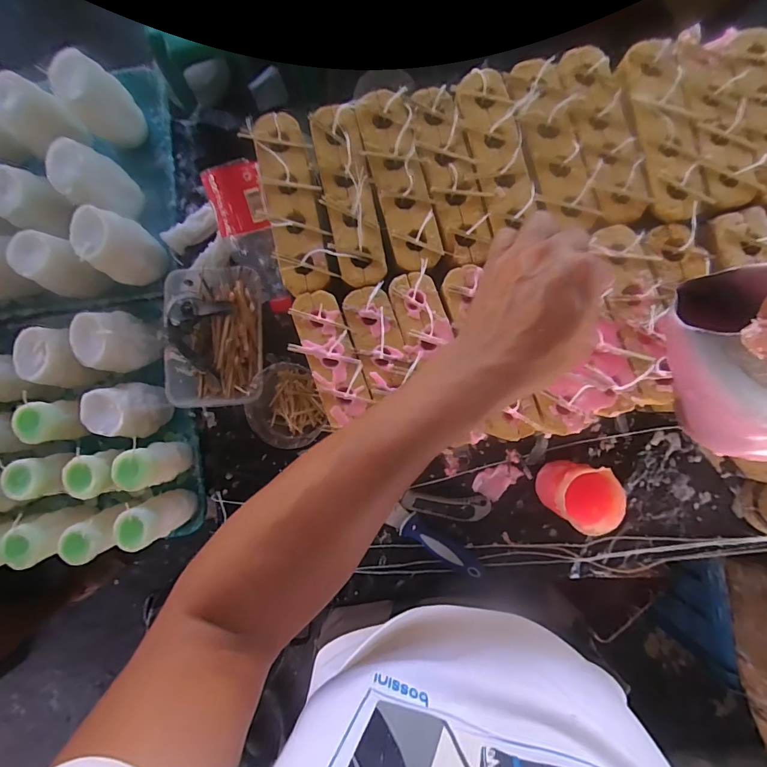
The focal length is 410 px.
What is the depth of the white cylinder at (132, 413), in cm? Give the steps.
Edge pixels: (79, 410), (174, 410)
Physical span ~ 13.2 cm
Apparent span = 174 - 79 = 95 px
Depth = focal length * physical span / apparent span = 410 * 13.2 / 95 = 57.0 cm
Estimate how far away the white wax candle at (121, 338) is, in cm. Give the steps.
Edge pixels: (69, 342), (161, 342)
Physical span ~ 12.9 cm
Apparent span = 161 - 69 = 92 px
Depth = focal length * physical span / apparent span = 410 * 12.9 / 92 = 57.5 cm
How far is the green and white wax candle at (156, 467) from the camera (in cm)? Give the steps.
Edge pixels: (111, 477), (192, 453)
Physical span ~ 11.7 cm
Apparent span = sqrt((192 - 111)**2 + (477 - 453)**2) = 84 px
Depth = focal length * physical span / apparent span = 410 * 11.7 / 84 = 57.1 cm
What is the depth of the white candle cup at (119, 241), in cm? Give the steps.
Edge pixels: (71, 217), (165, 274)
Physical span ~ 14.8 cm
Apparent span = sqrt((165 - 71)**2 + (274 - 217)**2) = 110 px
Depth = focal length * physical span / apparent span = 410 * 14.8 / 110 = 55.2 cm
